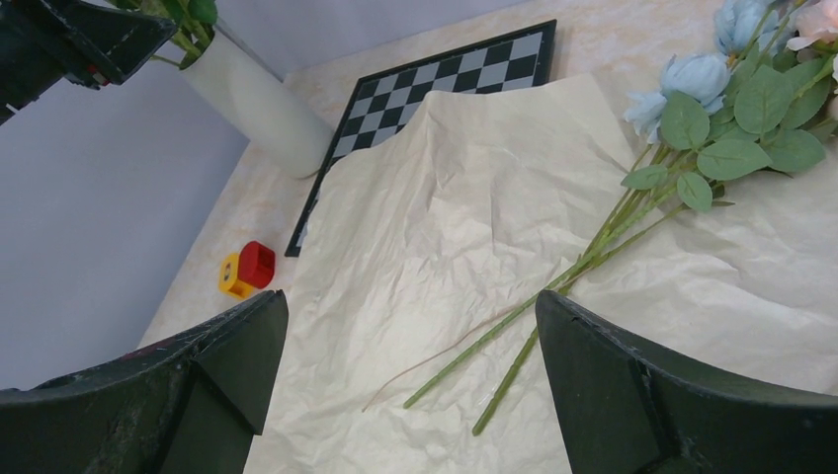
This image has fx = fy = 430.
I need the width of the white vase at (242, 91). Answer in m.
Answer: Somewhere near 0.083 m.
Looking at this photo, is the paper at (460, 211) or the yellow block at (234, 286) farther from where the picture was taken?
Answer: Probably the yellow block.
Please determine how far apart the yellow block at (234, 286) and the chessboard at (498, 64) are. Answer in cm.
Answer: 45.0 cm or so.
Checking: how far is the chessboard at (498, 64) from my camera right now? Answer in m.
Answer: Maybe 0.520 m.
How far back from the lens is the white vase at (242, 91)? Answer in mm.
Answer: The white vase at (242, 91) sits about 539 mm away.
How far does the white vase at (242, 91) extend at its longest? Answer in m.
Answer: around 0.200 m
